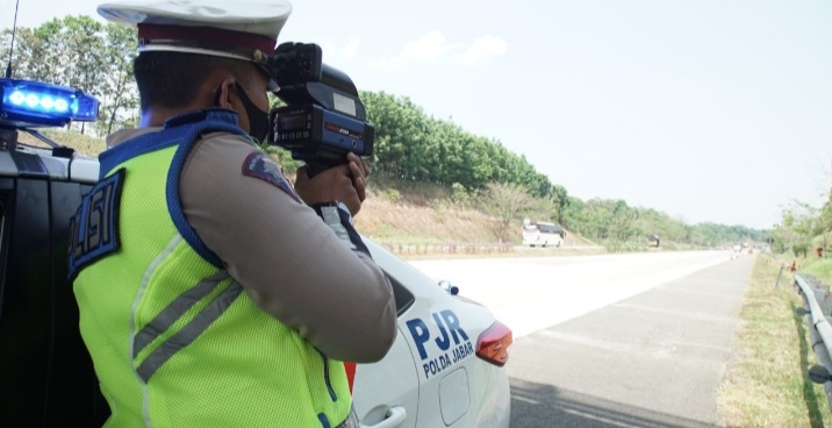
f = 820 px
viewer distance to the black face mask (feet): 5.1
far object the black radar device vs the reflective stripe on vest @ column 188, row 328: black radar device
